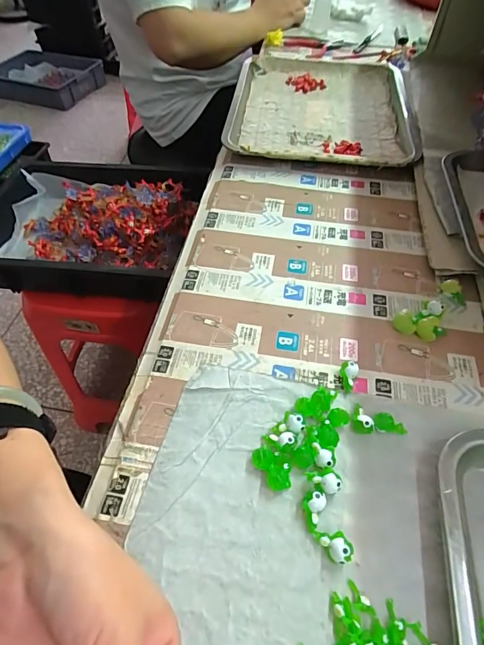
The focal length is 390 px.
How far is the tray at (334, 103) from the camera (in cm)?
58.0
